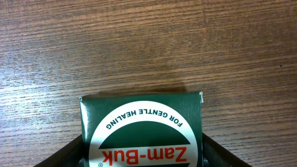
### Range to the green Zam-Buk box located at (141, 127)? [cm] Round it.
8 cm

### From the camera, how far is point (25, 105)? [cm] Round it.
11 cm

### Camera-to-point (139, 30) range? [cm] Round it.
11 cm

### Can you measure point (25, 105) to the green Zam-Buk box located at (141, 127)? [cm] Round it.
9 cm

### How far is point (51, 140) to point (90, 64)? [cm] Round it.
6 cm

